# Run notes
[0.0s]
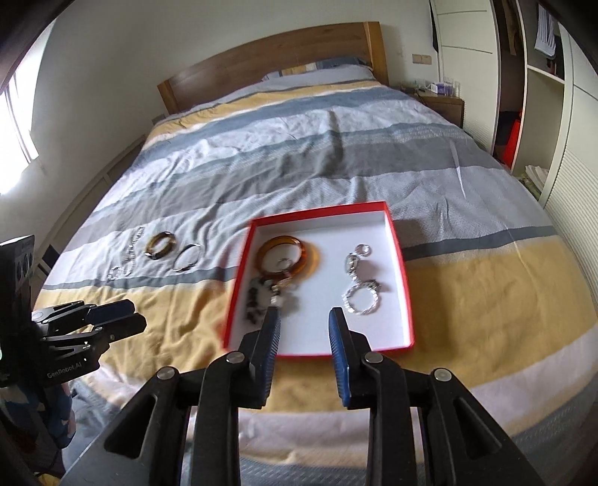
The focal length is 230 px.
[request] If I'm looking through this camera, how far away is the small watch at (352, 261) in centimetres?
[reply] 29.9
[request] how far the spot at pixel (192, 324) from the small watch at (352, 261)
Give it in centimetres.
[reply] 24.1
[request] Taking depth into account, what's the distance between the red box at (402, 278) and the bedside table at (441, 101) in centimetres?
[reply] 163.5
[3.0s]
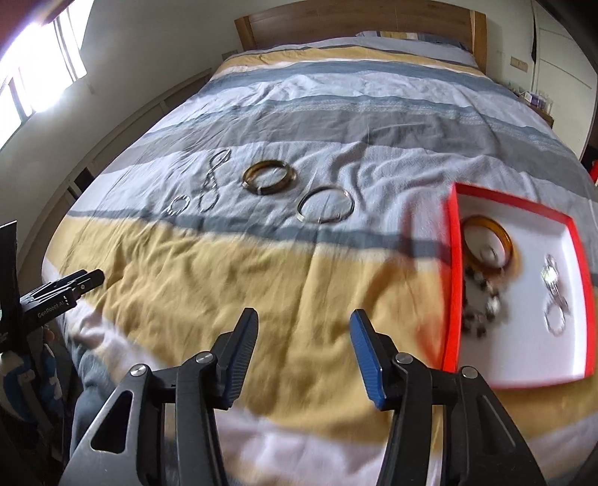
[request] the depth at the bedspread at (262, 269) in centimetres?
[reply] 23.6
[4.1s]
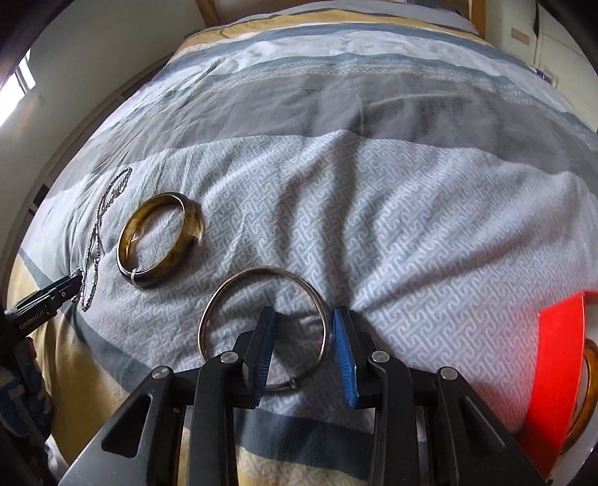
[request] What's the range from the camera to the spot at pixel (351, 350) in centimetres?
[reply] 7.8
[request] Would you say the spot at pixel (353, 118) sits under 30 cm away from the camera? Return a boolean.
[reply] true
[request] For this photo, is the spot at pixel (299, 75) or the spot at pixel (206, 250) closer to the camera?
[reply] spot at pixel (206, 250)
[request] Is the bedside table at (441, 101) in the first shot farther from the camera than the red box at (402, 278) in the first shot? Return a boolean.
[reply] true
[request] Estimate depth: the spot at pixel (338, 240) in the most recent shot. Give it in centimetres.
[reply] 11.8
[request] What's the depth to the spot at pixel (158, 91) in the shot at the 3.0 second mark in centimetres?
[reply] 116.7
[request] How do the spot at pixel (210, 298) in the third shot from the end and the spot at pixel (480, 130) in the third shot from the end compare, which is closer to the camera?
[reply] spot at pixel (210, 298) in the third shot from the end
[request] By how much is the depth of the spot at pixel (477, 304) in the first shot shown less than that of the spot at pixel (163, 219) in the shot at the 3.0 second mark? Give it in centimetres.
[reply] 10.4
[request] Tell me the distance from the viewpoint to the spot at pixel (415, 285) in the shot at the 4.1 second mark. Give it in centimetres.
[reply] 9.7
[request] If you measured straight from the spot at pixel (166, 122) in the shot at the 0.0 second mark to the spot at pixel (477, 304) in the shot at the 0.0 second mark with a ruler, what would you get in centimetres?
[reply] 193.5
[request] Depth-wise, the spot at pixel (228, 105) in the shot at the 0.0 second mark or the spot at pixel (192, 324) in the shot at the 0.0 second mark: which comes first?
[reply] spot at pixel (192, 324) in the shot at the 0.0 second mark
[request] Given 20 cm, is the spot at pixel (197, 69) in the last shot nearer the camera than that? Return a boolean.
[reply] false
